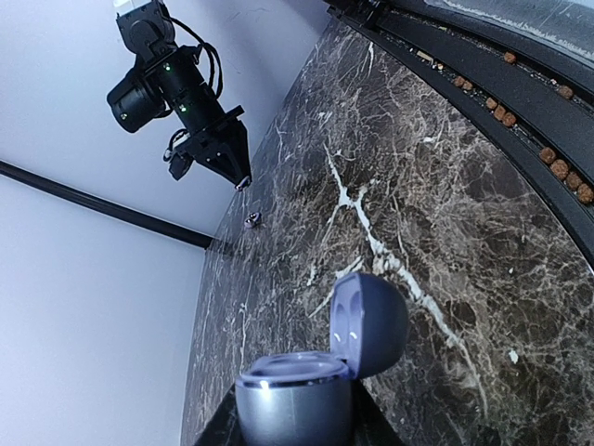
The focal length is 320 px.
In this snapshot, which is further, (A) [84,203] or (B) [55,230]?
(A) [84,203]

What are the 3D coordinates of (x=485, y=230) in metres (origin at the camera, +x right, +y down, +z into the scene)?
(0.087, 0.003, 0.122)

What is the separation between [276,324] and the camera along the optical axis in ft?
0.977

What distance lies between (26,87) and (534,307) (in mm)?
1015

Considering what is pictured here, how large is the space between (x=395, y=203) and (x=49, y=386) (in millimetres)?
733

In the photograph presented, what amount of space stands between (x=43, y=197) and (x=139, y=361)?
1.932 feet

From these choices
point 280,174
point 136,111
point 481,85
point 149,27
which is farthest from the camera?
point 280,174

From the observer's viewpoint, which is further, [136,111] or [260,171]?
[260,171]

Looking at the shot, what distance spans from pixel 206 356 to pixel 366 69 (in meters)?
0.506

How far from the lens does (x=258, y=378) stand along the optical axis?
0.061 meters

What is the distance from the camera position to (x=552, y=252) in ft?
0.292

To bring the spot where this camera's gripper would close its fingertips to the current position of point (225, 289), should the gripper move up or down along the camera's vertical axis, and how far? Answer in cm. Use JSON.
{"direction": "down", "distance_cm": 5.7}

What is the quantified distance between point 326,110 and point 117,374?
0.669 meters

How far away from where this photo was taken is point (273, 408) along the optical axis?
0.057 metres

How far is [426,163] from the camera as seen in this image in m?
0.174

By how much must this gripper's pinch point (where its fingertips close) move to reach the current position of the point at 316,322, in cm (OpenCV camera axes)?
(1.8, 1.9, 13.7)

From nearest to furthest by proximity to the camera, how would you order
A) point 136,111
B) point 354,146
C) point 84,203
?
point 354,146, point 136,111, point 84,203

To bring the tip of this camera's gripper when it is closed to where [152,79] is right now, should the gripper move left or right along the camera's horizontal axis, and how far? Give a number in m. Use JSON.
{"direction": "left", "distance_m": 0.179}

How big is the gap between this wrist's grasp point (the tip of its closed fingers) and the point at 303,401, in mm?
40

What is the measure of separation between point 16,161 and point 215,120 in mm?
860

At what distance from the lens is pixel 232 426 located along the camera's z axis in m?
0.065

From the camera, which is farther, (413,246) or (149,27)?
(149,27)

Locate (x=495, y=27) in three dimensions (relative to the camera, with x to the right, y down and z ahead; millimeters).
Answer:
(122, -117, 136)

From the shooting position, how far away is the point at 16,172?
0.746 meters

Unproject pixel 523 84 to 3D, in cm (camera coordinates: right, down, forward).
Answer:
(11.4, -6.8, 11.6)

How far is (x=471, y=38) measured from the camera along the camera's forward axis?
0.164m

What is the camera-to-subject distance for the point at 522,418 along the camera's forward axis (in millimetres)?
76
